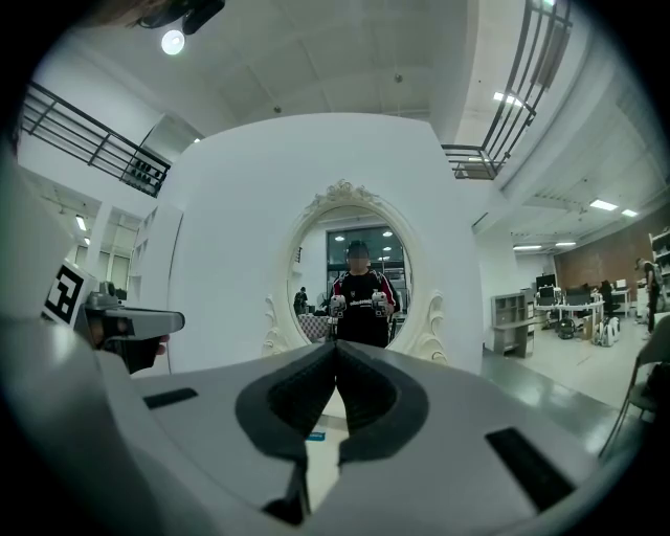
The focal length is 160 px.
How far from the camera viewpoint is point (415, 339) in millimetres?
410

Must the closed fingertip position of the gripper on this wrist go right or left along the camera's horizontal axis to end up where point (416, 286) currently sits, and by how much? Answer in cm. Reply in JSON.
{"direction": "right", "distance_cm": 26.2}

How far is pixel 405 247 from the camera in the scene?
496 millimetres

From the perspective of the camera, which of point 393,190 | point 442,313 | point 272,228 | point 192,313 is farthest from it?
point 192,313

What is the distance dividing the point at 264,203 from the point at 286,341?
614 mm

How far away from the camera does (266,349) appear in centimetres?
54.6

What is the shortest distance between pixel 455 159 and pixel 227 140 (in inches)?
130.49

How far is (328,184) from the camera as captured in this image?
609 mm

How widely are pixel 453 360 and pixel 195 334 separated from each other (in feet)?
4.167

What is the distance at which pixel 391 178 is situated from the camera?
0.548 meters

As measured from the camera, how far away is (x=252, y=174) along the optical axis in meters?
0.770

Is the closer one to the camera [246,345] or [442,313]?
[442,313]

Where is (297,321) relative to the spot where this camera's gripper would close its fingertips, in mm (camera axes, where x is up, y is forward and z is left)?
(-161, 475, 133)

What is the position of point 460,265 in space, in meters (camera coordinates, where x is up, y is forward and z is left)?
(0.003, 0.441, -0.415)

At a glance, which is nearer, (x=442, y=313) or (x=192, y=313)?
(x=442, y=313)

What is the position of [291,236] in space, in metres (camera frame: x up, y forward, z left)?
(0.119, 0.601, 0.167)

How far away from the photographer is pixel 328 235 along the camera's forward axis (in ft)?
2.011

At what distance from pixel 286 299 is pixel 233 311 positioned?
288mm

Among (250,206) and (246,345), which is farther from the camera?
(250,206)

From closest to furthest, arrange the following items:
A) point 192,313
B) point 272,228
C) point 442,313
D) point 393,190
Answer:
point 442,313 → point 393,190 → point 272,228 → point 192,313

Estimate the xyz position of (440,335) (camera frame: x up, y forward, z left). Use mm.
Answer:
(-210, 406, -322)

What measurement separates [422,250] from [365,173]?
379 mm

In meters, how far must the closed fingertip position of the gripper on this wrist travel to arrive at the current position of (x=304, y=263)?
0.534

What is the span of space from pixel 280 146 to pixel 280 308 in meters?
0.895

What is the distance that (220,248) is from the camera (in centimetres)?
73.2

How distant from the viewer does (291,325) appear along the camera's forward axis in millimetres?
551

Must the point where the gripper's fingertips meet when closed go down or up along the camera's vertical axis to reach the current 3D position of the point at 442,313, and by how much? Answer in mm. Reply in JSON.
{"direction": "down", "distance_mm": 86}
